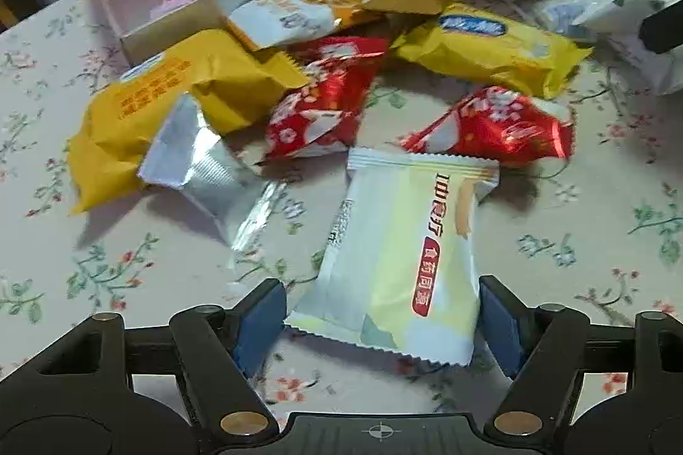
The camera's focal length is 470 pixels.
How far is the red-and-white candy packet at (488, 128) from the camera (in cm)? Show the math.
Physical size ≈ 2.9 cm
Endpoints: (484, 158), (494, 86)
Size in pixels = √((494 - 484)² + (158 - 86)²) = 73 px
Depth = focal length × physical size / size in pixels = 470 × 2.9 / 73 = 18.7 cm
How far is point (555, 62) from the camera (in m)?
0.199
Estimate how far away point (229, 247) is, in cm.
18.0
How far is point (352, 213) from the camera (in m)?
0.164
